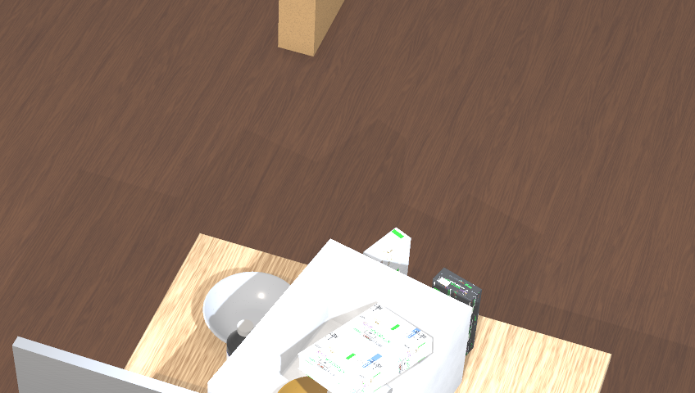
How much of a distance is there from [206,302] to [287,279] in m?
0.19

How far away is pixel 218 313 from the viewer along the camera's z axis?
347.4 centimetres

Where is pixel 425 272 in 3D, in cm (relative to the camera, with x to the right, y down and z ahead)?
(19.9, 19.3, 460.1)

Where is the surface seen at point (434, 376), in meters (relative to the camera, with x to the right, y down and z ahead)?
(0.155, 0.320, 3.217)

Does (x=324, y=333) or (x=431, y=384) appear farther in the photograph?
(x=324, y=333)

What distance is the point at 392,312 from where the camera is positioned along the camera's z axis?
3.37 metres

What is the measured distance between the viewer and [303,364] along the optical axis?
3.22 meters

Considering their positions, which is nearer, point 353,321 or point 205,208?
point 353,321

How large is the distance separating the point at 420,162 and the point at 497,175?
0.21 meters

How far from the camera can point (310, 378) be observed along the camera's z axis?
3.33 m

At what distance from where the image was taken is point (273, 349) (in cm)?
330.3

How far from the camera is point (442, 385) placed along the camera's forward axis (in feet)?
10.81

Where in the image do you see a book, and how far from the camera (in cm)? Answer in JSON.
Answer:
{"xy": [365, 352], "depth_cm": 321.6}

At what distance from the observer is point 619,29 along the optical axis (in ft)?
17.31

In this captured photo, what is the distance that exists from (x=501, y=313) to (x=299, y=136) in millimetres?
795

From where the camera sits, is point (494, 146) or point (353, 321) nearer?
point (353, 321)

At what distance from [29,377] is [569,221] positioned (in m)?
2.17

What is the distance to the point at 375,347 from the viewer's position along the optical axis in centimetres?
322.7
